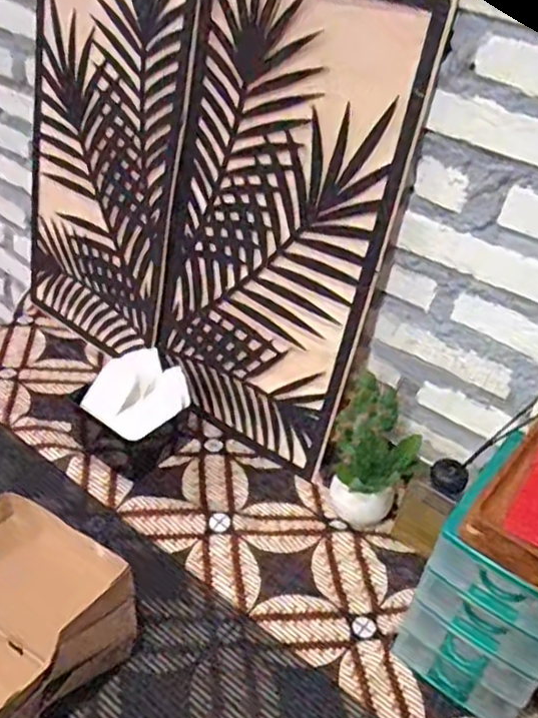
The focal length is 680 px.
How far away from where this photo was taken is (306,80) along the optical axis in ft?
2.493

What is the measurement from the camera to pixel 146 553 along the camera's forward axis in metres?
0.803

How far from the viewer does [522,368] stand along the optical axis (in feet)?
2.486

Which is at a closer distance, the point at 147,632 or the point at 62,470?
the point at 147,632

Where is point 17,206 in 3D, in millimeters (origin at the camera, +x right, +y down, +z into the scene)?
(-514, -311, 1380)

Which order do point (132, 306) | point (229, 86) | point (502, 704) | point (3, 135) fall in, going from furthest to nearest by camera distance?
point (3, 135) > point (132, 306) > point (229, 86) > point (502, 704)

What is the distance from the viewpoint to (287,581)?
797 millimetres

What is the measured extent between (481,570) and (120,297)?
67.7cm

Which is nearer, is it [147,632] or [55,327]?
[147,632]

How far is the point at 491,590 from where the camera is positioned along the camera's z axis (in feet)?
1.991

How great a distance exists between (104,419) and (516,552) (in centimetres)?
54.6

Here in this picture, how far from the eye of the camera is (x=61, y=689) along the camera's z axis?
1.979 ft

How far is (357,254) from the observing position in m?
0.784

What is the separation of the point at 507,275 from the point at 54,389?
0.675m

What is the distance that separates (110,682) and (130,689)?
0.069ft

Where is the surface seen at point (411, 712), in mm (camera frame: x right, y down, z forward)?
(143, 356, 683)

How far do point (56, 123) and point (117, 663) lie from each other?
78.8 cm

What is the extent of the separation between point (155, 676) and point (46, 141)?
0.807 meters

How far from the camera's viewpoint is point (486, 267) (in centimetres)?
74.0

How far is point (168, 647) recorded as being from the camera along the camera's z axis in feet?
2.316

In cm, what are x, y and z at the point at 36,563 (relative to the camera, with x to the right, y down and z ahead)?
(-23.1, 20.3, 67.1)

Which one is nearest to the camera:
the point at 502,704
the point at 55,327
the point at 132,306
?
the point at 502,704
